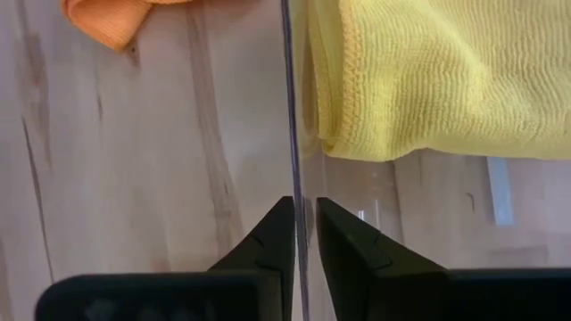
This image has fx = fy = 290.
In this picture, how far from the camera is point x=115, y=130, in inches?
7.1 in from the camera.
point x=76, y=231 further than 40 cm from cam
No.
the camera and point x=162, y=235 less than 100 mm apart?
No.
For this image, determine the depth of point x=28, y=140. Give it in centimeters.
I'd estimate 18.7 cm.
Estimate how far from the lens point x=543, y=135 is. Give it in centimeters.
I'd estimate 11.4 cm.
